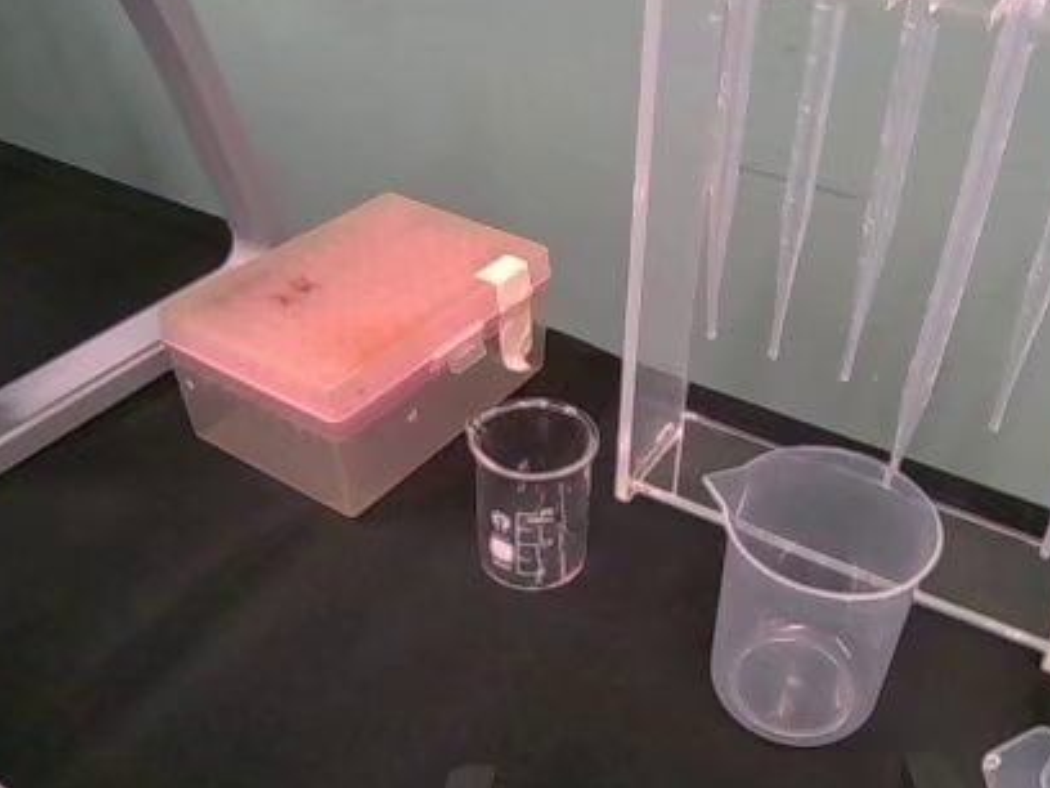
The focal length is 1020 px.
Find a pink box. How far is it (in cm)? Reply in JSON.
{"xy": [340, 351], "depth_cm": 32.7}
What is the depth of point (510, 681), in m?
0.295
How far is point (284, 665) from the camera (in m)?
0.295
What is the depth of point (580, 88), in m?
0.669
